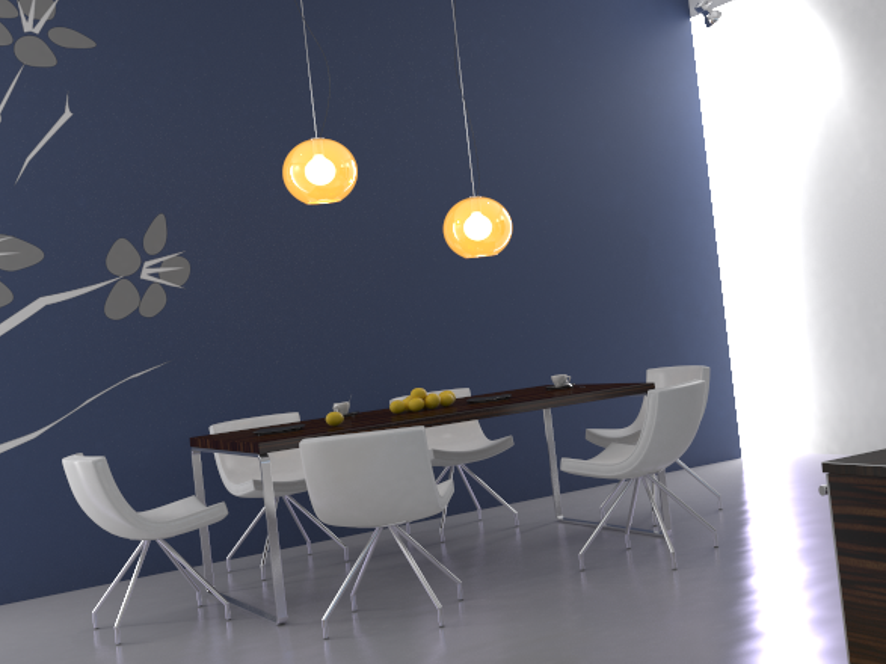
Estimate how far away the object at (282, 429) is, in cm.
627.4
